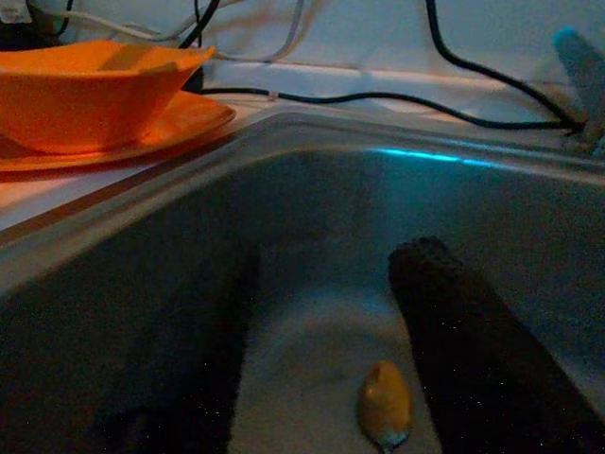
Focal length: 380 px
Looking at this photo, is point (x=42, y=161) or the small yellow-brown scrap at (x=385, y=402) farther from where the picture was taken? the small yellow-brown scrap at (x=385, y=402)
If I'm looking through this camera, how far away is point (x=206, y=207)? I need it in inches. around 9.5in
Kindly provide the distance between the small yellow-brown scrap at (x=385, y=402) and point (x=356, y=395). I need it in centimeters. around 2.3cm
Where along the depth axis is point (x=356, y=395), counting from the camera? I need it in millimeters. around 299mm
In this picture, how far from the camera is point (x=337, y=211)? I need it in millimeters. around 311mm
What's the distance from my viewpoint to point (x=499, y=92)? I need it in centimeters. around 31.3cm
